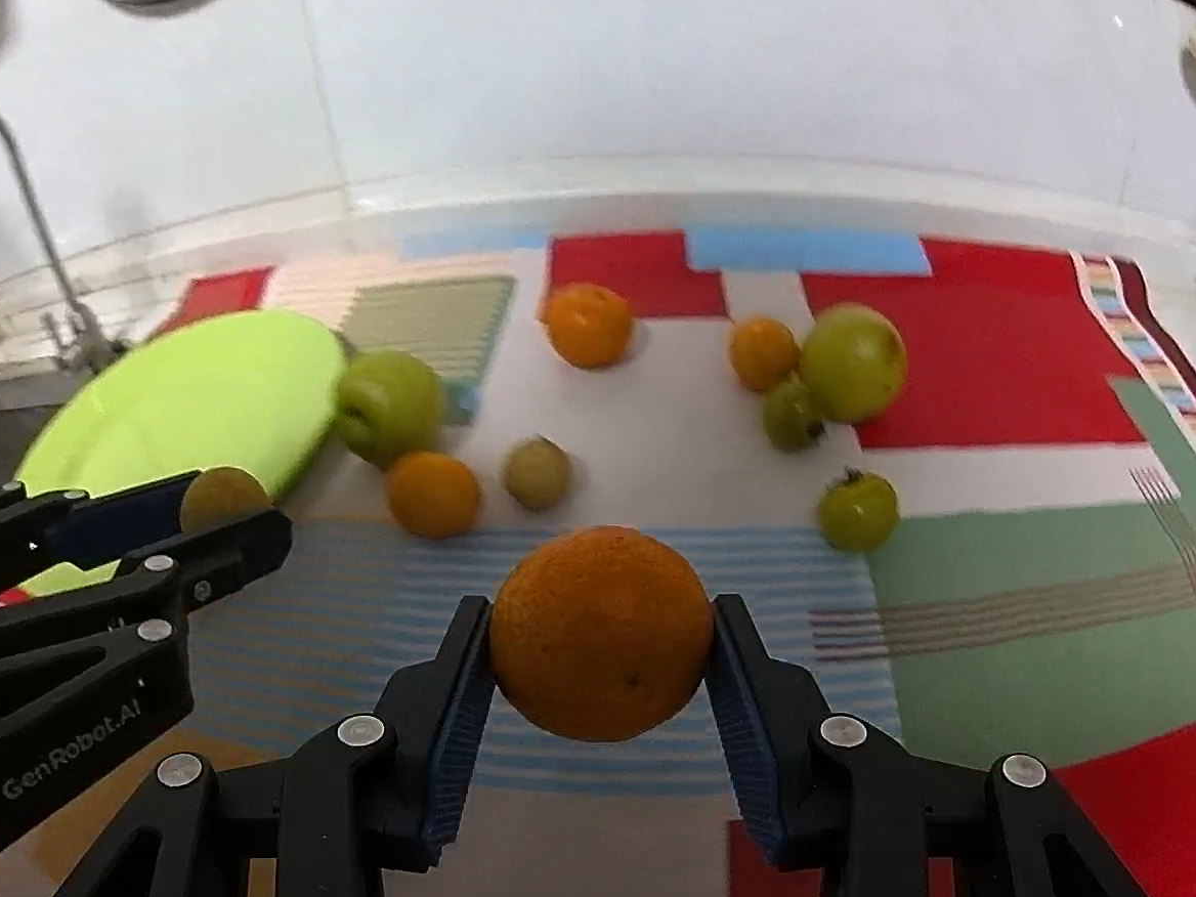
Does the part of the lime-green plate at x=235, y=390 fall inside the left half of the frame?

yes

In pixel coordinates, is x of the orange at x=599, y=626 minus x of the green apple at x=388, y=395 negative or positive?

positive

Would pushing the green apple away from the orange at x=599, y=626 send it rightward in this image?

no

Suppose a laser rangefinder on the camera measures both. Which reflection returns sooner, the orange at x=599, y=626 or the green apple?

the orange

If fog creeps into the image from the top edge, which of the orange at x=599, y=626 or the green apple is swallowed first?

the green apple

